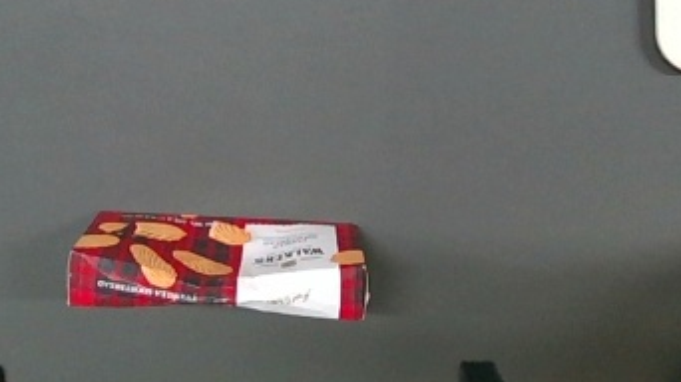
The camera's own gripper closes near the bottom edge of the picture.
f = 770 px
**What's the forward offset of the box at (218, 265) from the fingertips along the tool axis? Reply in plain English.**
In the gripper's forward direction, the gap from the tips to the box at (218, 265) measures 39.3 centimeters.

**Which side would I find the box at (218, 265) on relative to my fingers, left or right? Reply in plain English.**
With respect to the fingers, the box at (218, 265) is located on the left.

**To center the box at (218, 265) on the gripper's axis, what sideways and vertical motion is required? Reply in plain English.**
Aligning the claw with the box at (218, 265) in the gripper frame takes 3.5 centimeters to the left and 11.9 centimeters down.

